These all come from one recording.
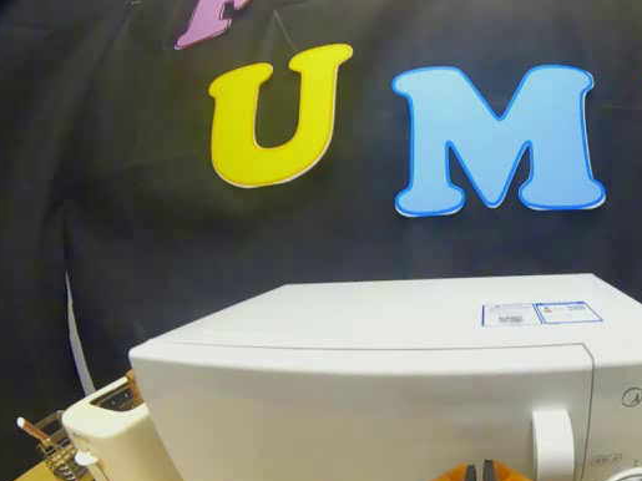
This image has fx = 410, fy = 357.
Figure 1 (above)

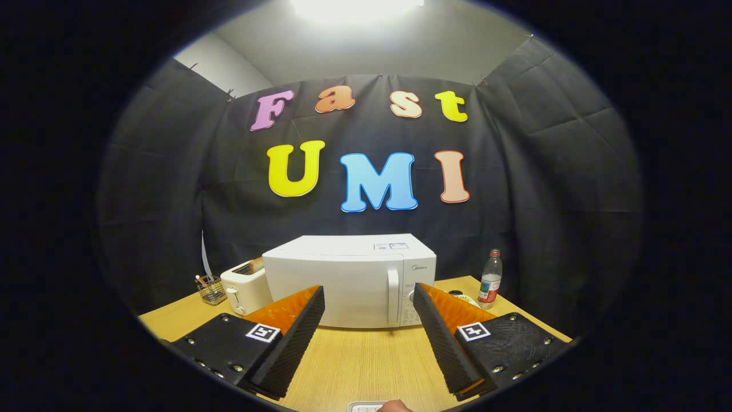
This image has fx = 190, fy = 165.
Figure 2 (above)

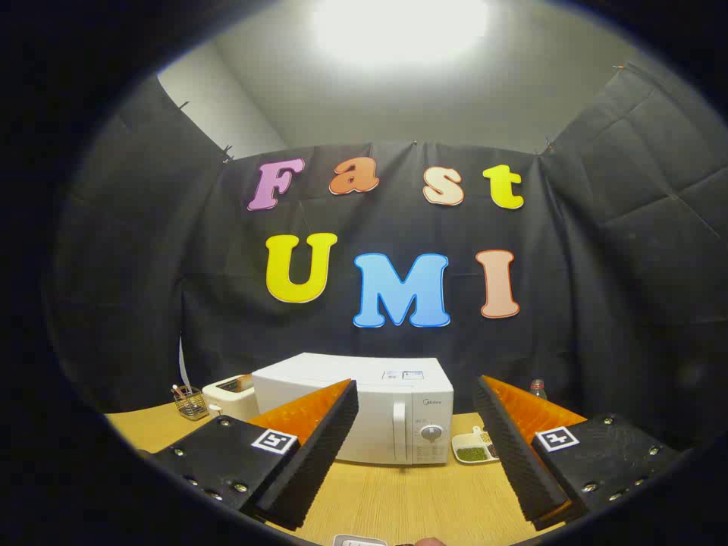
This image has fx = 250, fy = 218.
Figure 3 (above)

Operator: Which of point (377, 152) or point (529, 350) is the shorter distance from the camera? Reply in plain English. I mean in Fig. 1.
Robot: Measured from the camera, the closer of point (377, 152) and point (529, 350) is point (529, 350).
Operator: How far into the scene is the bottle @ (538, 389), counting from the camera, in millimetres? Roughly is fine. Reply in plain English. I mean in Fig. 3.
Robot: The distance from the camera to the bottle @ (538, 389) comes out to 347 mm.
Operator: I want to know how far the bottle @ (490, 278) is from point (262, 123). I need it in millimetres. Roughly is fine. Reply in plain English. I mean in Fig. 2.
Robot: Taking depth into account, the bottle @ (490, 278) and point (262, 123) are 1311 mm apart.
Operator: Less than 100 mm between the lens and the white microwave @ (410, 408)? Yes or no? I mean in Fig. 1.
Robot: no
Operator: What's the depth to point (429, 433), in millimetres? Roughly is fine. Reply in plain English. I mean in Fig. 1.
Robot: Along the camera's viewing axis, point (429, 433) is 189 mm out.
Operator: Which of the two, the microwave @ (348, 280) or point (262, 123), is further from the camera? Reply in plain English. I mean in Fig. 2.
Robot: Comparing the microwave @ (348, 280) with point (262, 123), the object at greater depth is point (262, 123).
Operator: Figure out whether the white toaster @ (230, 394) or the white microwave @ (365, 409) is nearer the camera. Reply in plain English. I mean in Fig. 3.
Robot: Of the white microwave @ (365, 409) and the white toaster @ (230, 394), the shallower in depth is the white microwave.
